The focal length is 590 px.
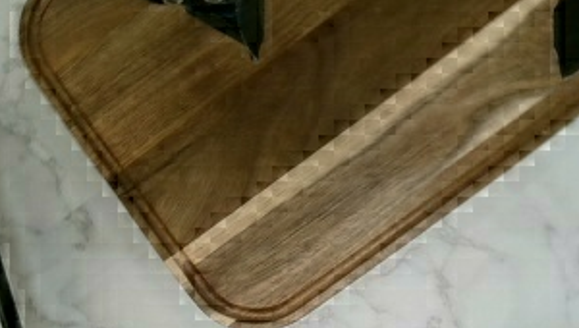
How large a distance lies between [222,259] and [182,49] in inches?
6.07

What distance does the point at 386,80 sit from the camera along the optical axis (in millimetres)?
421

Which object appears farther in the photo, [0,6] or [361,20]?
[0,6]

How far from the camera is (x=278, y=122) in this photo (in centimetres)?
42.4

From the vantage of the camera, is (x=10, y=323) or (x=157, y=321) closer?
(x=10, y=323)

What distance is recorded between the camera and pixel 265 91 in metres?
0.426

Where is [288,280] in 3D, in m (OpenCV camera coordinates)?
(-0.001, 0.082, 0.419)

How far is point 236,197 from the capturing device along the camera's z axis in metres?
0.422

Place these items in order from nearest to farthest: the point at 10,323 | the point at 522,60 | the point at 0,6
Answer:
the point at 10,323, the point at 522,60, the point at 0,6

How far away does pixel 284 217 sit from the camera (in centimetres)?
42.0

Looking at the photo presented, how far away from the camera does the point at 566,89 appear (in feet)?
1.368

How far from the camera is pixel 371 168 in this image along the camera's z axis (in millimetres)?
420

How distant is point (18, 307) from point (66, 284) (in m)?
0.040

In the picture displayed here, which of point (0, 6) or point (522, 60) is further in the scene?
point (0, 6)

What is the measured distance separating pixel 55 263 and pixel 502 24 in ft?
1.200

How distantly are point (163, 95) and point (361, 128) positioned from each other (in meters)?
0.145

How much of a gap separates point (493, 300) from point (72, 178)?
12.56 inches

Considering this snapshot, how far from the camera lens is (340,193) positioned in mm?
420

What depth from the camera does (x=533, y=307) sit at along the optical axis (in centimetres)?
42.0

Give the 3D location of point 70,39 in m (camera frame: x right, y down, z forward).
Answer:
(-0.161, -0.092, 0.441)

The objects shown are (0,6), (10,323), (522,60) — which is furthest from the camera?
(0,6)

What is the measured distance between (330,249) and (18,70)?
0.887ft

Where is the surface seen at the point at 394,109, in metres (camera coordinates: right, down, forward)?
(0.074, -0.039, 0.420)
